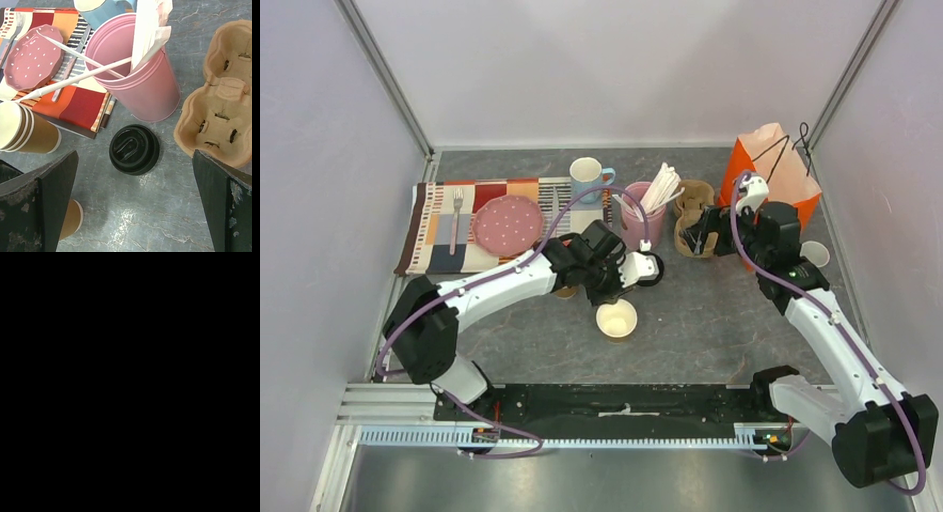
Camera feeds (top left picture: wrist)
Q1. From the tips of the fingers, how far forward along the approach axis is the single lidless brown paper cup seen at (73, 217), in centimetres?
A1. 2.6

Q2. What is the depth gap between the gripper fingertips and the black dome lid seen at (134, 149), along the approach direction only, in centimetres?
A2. 11.3

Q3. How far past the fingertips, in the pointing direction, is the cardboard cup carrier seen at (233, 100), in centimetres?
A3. 12.3

